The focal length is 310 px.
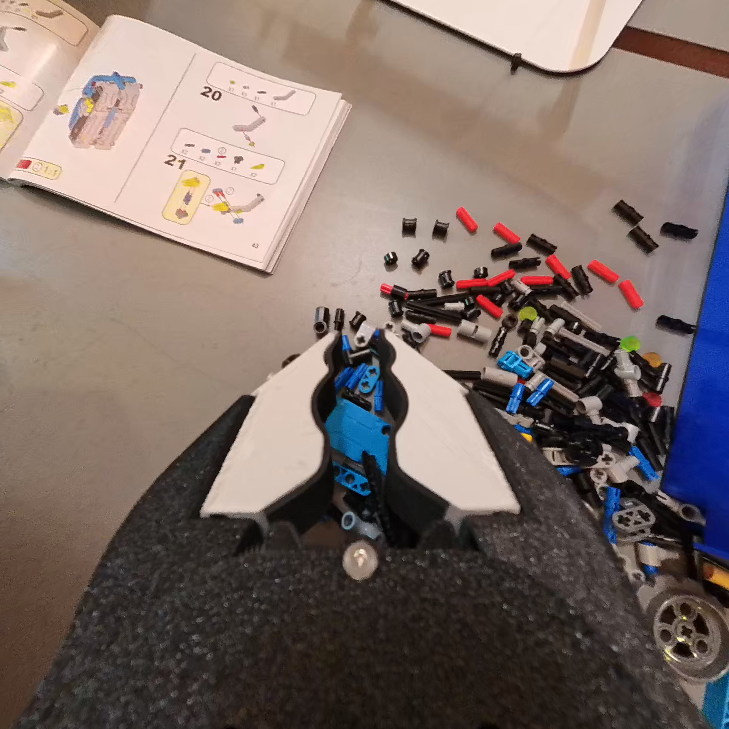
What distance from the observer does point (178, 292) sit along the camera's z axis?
17.9 centimetres

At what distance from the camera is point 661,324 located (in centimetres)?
16.2

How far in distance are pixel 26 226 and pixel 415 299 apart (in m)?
0.25

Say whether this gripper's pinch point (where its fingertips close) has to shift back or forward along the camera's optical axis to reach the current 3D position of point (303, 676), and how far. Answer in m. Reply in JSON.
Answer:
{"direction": "back", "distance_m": 0.112}

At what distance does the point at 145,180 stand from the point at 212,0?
0.16m

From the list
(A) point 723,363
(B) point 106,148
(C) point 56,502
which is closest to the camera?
(A) point 723,363

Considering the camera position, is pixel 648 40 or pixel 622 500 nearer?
pixel 622 500

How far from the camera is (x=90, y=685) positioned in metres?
0.04

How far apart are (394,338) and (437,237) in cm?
8.9

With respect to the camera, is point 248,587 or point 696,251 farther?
point 696,251

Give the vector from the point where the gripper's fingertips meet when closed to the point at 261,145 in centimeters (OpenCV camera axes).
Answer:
(-6.4, -12.3, 4.1)

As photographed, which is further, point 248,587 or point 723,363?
point 723,363

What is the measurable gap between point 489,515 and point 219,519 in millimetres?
55

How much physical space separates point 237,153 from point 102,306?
12.4cm

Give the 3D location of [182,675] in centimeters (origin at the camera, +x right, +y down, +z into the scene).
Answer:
(-2.4, 4.1, 4.0)

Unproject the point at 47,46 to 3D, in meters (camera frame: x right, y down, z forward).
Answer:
(-0.208, -0.209, 0.201)

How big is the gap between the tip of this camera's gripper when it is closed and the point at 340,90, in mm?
173

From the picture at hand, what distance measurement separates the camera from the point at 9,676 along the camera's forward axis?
0.473 feet

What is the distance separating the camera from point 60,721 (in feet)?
0.12

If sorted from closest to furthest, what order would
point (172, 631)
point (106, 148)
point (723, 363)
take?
point (172, 631) < point (723, 363) < point (106, 148)

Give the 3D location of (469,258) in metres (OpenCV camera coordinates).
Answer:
(0.060, -0.061, 0.175)

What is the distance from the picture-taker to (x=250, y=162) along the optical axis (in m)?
0.19

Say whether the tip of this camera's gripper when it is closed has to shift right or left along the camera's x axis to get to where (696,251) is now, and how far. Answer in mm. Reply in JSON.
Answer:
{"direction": "right", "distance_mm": 184}

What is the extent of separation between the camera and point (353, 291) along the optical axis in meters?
0.17

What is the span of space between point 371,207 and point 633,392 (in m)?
0.17

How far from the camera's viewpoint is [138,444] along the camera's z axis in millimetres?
163

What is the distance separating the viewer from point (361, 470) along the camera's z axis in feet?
0.50
